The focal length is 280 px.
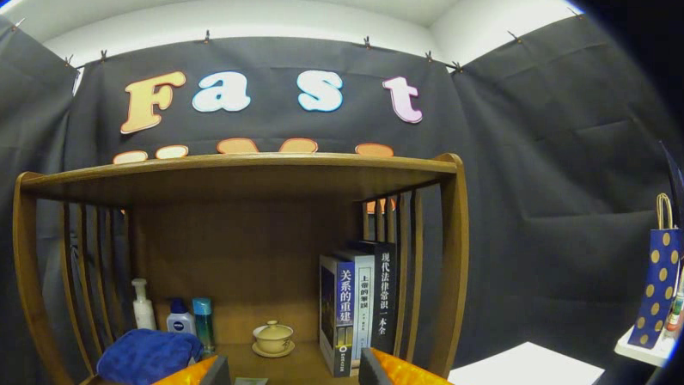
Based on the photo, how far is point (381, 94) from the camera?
1651 mm

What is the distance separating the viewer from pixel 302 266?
65.0 centimetres

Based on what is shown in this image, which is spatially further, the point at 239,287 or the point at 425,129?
the point at 425,129

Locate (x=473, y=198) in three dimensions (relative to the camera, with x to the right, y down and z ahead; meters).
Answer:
(0.739, 0.003, 1.471)

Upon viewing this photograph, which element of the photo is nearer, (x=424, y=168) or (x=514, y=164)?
(x=424, y=168)

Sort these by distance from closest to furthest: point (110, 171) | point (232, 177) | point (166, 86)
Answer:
point (110, 171)
point (232, 177)
point (166, 86)

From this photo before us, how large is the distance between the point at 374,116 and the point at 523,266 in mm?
1183

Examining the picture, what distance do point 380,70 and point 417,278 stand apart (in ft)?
5.73

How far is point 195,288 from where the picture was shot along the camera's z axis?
564 mm

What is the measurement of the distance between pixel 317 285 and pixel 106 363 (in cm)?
52.1

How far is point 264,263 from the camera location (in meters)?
0.63

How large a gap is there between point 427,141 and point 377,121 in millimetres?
323

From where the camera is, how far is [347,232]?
0.70 meters

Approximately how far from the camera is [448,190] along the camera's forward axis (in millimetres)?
371

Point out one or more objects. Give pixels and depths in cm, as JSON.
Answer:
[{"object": "blue cloth", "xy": [148, 356], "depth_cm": 32.7}, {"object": "wooden cabinet", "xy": [455, 268], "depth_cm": 32.8}]

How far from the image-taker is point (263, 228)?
648 mm

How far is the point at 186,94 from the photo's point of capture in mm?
1151

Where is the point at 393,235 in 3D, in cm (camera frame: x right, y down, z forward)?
(10.5, 9.5, 54.8)
